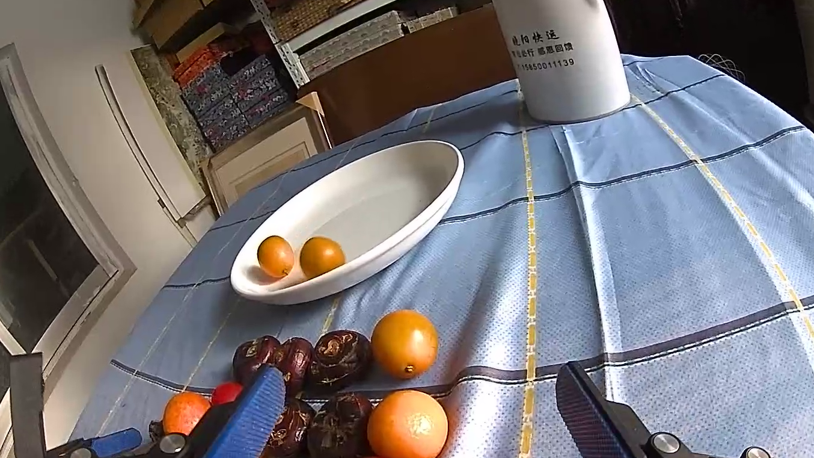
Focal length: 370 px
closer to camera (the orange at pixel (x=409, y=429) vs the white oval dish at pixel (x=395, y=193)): The orange
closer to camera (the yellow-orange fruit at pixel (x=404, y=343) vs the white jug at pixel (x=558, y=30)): The yellow-orange fruit
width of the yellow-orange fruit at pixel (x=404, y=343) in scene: 1.4 inches
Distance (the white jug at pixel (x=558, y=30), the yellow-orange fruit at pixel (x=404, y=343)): 14.0 inches
